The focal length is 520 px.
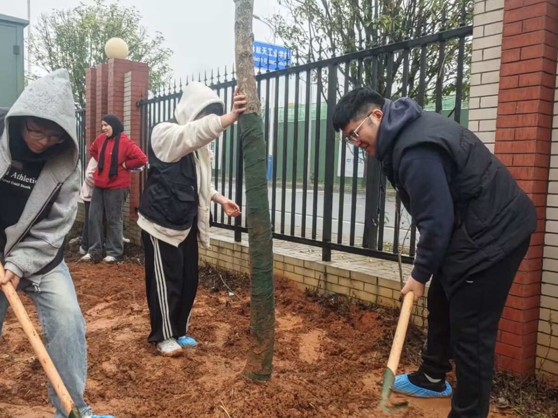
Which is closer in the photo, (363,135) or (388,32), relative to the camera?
(363,135)

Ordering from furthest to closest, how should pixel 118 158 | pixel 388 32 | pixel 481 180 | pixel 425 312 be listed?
pixel 388 32 → pixel 118 158 → pixel 425 312 → pixel 481 180

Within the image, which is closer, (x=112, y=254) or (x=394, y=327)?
(x=394, y=327)

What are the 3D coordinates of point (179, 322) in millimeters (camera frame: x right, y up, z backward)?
(-725, -826, -3706)

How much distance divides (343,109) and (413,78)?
367 cm

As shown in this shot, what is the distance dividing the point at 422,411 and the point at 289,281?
2.12 meters

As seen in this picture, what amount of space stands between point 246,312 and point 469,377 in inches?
97.9

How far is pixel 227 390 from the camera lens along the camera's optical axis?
114 inches

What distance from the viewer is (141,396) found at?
2945 millimetres

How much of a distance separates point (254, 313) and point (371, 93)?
1.35 m

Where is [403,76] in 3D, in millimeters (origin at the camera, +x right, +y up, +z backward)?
(915, 984, -3970)

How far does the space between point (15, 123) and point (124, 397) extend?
1.65 metres

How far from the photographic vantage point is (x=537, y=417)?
2777 millimetres

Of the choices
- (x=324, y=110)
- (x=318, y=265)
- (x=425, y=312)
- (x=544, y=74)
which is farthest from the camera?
(x=324, y=110)

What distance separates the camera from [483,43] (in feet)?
11.0

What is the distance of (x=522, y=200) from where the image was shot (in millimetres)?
2425

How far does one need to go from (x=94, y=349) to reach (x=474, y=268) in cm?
265

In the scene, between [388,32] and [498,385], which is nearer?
[498,385]

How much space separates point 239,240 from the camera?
5556 mm

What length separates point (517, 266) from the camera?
94.0 inches

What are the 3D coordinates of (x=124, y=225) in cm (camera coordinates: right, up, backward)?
(-238, -26, -776)

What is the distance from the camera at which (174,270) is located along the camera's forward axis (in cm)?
358

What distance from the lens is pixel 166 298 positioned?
11.7ft
